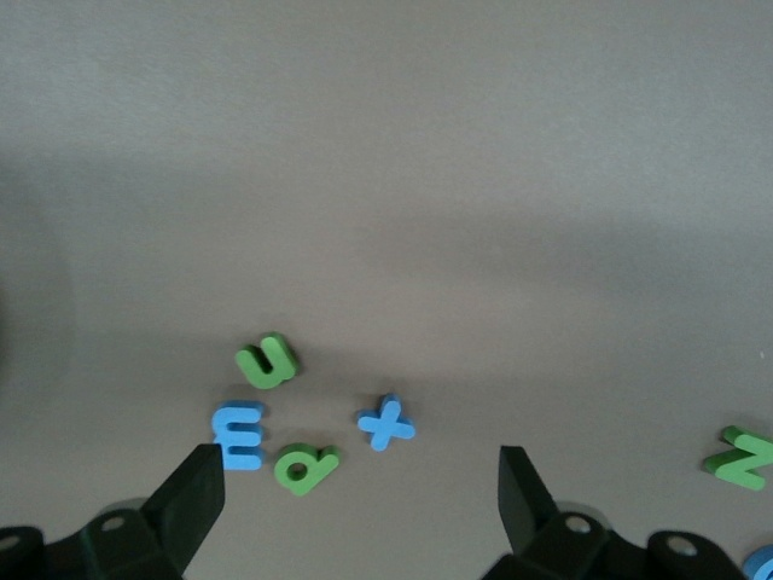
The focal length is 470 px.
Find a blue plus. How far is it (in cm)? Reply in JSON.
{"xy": [388, 424], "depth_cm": 23.8}
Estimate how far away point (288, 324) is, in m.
0.230
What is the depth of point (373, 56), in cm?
20.0
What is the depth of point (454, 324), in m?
0.234
